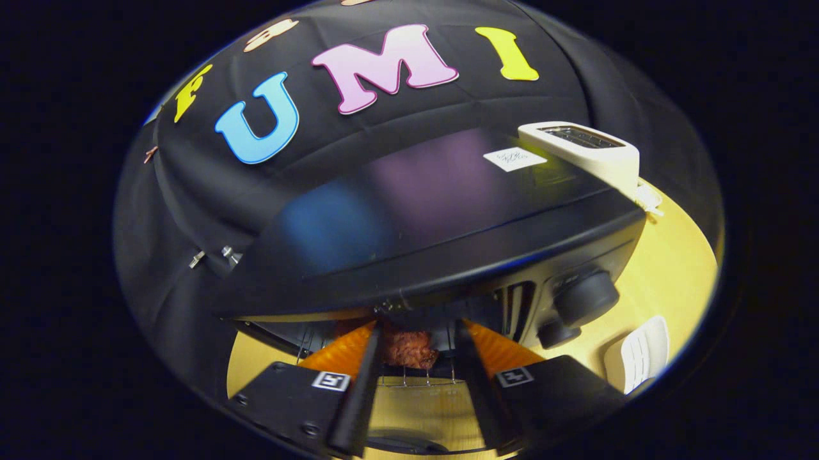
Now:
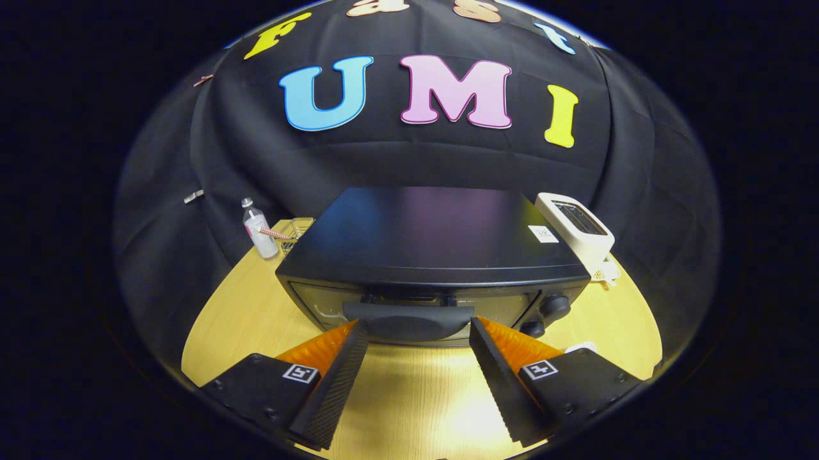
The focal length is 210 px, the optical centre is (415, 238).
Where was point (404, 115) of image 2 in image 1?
[342, 108]
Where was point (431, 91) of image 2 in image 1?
[356, 74]
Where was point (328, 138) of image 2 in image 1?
[283, 160]
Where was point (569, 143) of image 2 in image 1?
[534, 75]
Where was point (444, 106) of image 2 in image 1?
[377, 83]
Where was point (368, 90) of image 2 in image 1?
[296, 101]
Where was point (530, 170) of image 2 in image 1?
[507, 113]
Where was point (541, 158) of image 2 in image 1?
[513, 98]
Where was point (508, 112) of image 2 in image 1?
[447, 63]
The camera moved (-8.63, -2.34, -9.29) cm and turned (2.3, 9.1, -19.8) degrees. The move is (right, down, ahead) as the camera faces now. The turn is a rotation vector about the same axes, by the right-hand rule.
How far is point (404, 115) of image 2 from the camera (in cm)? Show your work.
In image 1: (342, 108)
Lens distortion: too large to triangulate
Depth ≈ 51.6 cm
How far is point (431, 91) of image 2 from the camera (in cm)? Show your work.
In image 1: (356, 74)
Lens distortion: too large to triangulate
Depth ≈ 46.7 cm
